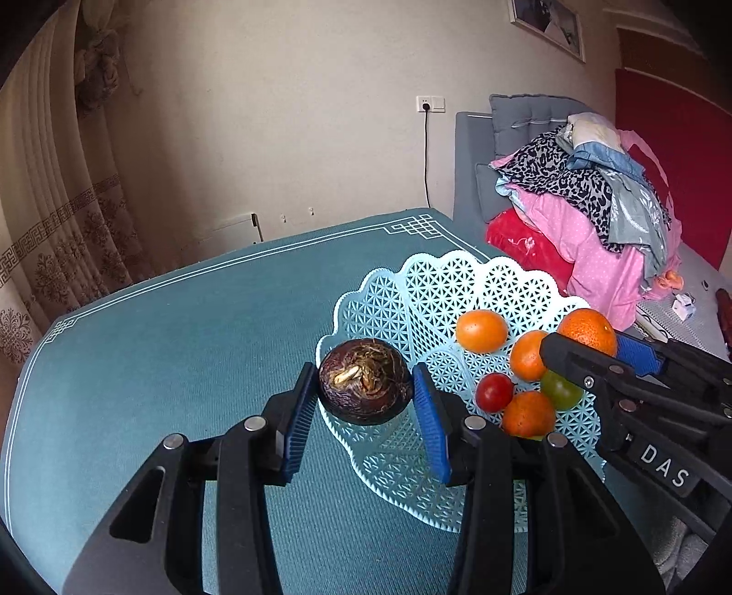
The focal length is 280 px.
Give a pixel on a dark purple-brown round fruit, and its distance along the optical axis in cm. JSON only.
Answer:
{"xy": [365, 387], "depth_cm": 10.5}

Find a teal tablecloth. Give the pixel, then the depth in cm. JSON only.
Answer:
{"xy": [159, 357], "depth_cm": 23.8}

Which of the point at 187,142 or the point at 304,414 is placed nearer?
the point at 304,414

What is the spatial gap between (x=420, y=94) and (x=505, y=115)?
46.4cm

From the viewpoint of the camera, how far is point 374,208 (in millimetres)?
1439

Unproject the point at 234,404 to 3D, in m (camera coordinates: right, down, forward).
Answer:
(-0.105, 0.084, 0.201)

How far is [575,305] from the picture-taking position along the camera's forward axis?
187mm

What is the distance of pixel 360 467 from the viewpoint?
0.368ft

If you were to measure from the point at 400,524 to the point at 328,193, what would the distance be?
53.39 inches

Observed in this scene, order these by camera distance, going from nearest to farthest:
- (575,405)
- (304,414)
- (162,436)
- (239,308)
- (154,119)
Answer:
(304,414) < (575,405) < (162,436) < (239,308) < (154,119)

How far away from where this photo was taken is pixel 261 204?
1.206 meters

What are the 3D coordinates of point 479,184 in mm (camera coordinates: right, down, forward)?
(629, -628, 1332)

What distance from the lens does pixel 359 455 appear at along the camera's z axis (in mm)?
122

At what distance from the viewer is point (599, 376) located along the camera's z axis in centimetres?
8.1

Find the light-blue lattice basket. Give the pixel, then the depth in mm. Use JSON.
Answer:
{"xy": [411, 297], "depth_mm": 236}

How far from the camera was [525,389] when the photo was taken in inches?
7.39

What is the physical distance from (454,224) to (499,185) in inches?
43.34

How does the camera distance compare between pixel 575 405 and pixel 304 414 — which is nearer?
pixel 304 414

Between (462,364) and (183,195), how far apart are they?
1.316m

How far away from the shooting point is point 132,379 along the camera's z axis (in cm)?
21.3
